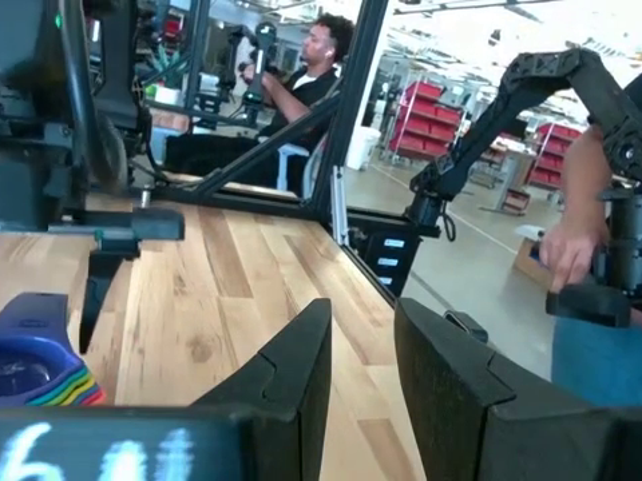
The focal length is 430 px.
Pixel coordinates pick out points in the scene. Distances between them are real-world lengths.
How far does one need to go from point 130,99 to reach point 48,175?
1.613ft

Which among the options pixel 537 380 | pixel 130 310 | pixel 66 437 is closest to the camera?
pixel 66 437

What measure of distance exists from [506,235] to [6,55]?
4472 mm

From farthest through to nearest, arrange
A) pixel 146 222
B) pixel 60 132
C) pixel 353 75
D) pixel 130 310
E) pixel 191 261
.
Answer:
1. pixel 353 75
2. pixel 191 261
3. pixel 130 310
4. pixel 146 222
5. pixel 60 132

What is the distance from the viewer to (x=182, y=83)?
190.6cm

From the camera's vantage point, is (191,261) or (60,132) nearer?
(60,132)

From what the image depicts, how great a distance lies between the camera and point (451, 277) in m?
3.170

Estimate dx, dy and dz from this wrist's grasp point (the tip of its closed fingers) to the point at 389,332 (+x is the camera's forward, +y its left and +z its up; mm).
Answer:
(397, -69, -88)

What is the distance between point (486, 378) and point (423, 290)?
2.863 m

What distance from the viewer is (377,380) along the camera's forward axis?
0.414 meters

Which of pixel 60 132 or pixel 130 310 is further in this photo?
pixel 130 310

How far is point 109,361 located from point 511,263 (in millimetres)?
3979

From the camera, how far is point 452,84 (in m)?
4.355

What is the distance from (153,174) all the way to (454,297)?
2.454m

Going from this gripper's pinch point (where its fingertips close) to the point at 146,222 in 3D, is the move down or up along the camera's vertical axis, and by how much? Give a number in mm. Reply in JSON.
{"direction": "up", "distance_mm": 31}

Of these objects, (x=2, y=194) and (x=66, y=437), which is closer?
(x=66, y=437)

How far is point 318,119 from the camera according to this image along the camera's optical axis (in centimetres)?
76.9

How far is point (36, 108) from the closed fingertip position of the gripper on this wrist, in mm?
242

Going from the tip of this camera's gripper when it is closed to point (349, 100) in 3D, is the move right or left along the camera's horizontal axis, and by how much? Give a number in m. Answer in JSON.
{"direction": "right", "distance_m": 0.038}

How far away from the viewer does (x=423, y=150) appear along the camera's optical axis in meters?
4.495

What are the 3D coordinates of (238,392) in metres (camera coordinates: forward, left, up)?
(0.061, 0.012, -0.021)

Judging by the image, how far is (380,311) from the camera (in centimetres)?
54.9

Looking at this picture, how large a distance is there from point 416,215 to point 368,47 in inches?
14.17

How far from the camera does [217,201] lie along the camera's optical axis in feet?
2.494

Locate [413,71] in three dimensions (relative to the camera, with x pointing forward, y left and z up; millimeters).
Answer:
(4292, -925, 1680)

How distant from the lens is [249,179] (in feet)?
3.220

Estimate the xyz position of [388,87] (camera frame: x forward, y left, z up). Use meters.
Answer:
(4.315, -0.674, 1.526)
